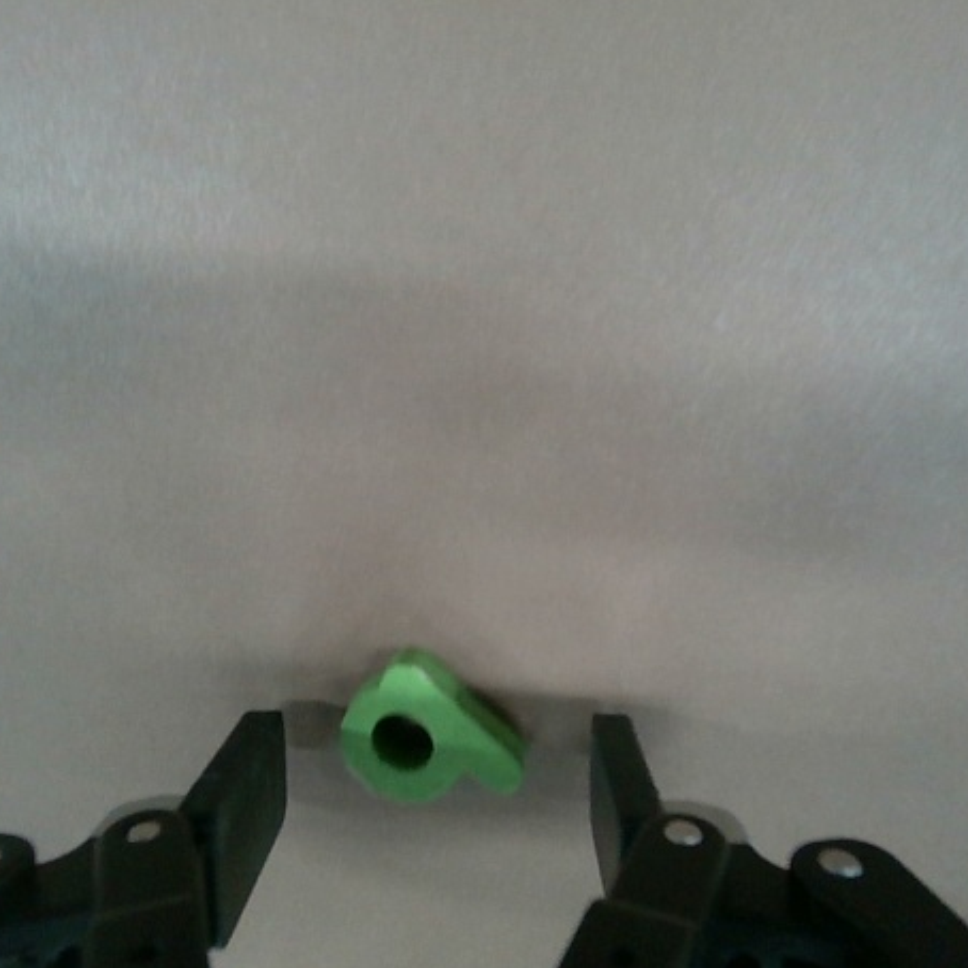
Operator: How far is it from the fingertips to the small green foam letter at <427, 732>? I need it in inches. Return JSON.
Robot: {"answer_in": 0.7}
